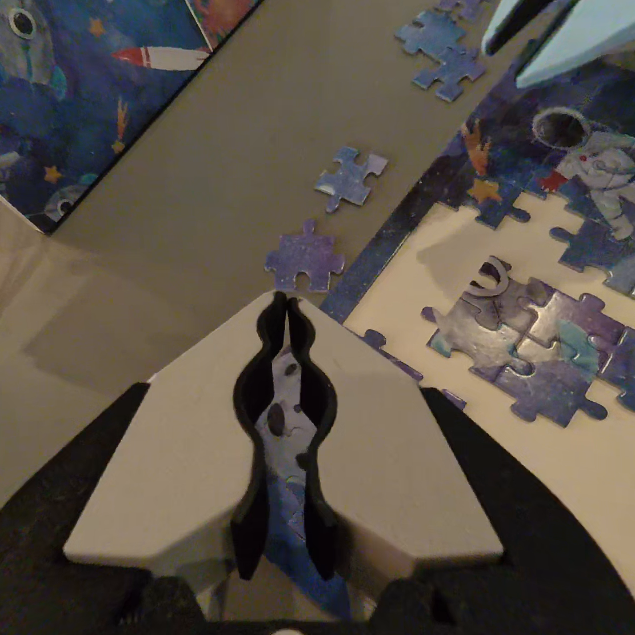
The small group at 444,47 is how far from the grey table at 162,272? (in inches)
8.1
How far does the spot at pixel 95,200 lie from the point of view of this shot? (in inches)
9.8
What depth does the camera see the small group at 444,47 at? (in inches)
11.0
Which is at a greater distance from the camera, the grey table at 162,272 or the spot at pixel 598,435?
grey table at 162,272
Estimate the distance between the camera and the spot at pixel 598,233. (in inches)
8.7
how far is the spot at pixel 95,200 from the spot at pixel 295,334 in real life
(in inches)
7.1
What distance separates the spot at pixel 438,228 from the camera? (in inches)
9.0
